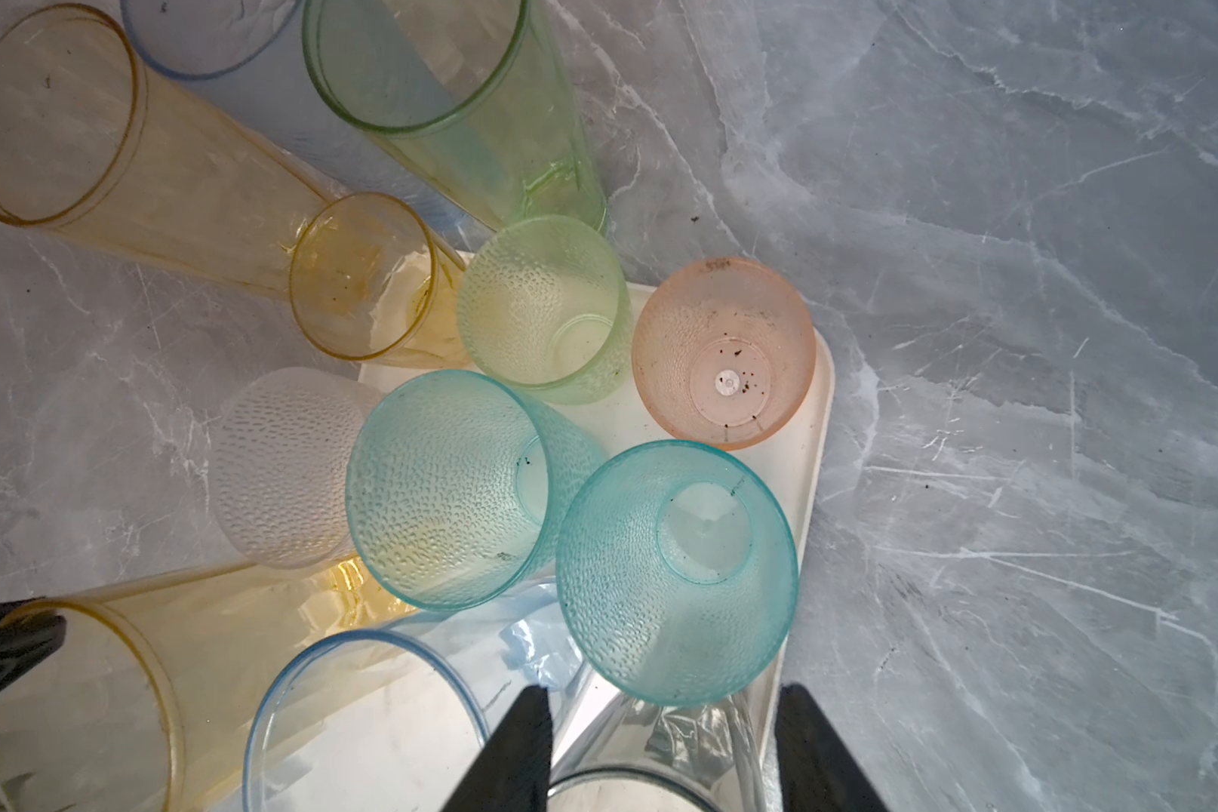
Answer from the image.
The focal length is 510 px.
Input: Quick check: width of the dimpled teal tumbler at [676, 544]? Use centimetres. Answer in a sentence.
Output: The physical width of the dimpled teal tumbler at [676, 544] comes out to 7.7 cm.
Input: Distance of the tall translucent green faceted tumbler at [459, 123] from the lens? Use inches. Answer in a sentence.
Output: From the viewpoint of this photo, the tall translucent green faceted tumbler at [459, 123] is 6.7 in away.
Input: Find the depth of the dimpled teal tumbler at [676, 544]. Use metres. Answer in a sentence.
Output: The dimpled teal tumbler at [676, 544] appears at a camera distance of 0.166 m.
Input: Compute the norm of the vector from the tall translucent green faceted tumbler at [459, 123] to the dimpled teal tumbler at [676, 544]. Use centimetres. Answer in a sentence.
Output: A string stretched from the tall translucent green faceted tumbler at [459, 123] to the dimpled teal tumbler at [676, 544] would measure 15.0 cm.
